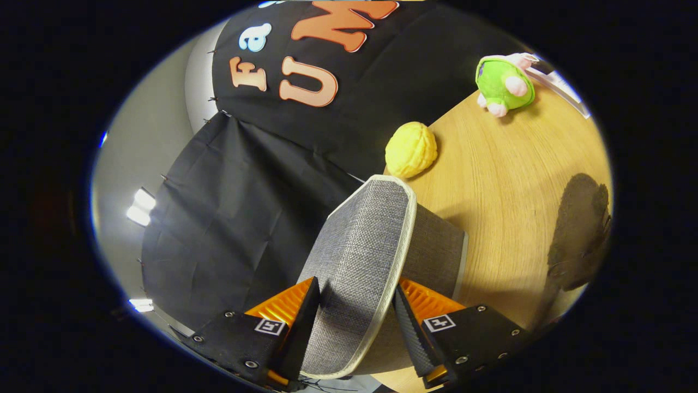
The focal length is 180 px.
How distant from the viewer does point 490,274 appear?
0.502ft

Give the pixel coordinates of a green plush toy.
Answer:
(504,83)

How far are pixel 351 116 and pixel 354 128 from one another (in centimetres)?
7.9

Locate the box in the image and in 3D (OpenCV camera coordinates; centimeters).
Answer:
[436, 246], at (9.5, 5.7, 18.6)

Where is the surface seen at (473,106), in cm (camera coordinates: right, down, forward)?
(31.9, -29.7, 32.7)

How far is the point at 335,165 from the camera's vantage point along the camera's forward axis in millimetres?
1086

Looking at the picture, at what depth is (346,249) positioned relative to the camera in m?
0.14

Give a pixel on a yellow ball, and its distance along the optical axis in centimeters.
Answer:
[411,149], 38.5 centimeters

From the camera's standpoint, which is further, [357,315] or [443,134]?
[443,134]

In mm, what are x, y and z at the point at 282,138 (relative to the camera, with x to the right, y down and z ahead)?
(-460, -478, 1009)

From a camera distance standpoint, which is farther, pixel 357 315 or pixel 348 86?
pixel 348 86

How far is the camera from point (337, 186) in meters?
0.99

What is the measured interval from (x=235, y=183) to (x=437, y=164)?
3.365 feet

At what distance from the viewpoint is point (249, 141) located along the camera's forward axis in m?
0.97

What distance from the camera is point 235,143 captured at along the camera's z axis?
945mm

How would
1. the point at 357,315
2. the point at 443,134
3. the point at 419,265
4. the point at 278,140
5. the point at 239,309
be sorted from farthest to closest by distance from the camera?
the point at 278,140
the point at 239,309
the point at 443,134
the point at 419,265
the point at 357,315

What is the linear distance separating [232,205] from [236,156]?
14.38 inches

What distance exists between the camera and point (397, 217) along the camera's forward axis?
142mm

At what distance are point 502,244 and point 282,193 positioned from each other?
0.96 meters

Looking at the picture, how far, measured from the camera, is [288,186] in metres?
0.95
